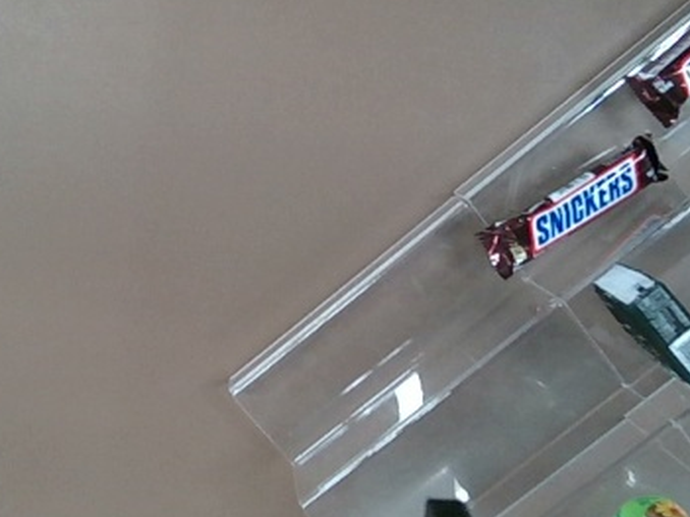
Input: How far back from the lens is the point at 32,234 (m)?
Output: 0.580 m
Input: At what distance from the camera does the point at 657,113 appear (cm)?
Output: 56.4 cm
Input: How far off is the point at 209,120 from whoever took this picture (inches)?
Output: 22.8 in
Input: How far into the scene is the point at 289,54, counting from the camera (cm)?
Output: 57.6 cm
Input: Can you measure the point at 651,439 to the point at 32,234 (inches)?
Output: 19.5 in
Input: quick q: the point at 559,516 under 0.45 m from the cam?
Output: Nope
